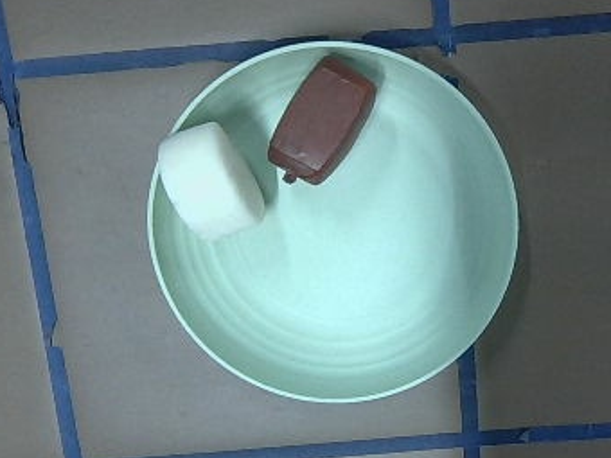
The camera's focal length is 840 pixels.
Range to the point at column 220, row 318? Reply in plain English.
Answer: The distance from the camera to the point at column 220, row 318 is 47.5 cm.
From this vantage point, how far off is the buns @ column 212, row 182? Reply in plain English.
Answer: The distance from the camera to the buns @ column 212, row 182 is 42.7 cm.
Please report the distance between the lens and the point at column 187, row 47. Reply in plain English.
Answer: In this image, the depth of the point at column 187, row 47 is roughly 46.1 cm.
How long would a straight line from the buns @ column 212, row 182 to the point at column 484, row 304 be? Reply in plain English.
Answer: In the real scene, the buns @ column 212, row 182 and the point at column 484, row 304 are separated by 15.8 cm, point to point.
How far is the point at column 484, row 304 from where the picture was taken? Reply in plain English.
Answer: Relative to the camera, the point at column 484, row 304 sits at a depth of 44.9 cm.
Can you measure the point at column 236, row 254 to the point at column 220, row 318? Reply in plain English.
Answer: The actual distance between the point at column 236, row 254 and the point at column 220, row 318 is close to 3.7 cm.
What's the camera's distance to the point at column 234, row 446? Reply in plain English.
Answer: In camera coordinates, the point at column 234, row 446 has a depth of 51.6 cm.
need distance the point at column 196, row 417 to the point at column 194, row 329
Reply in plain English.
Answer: The segment joining the point at column 196, row 417 and the point at column 194, row 329 has a length of 7.7 cm.
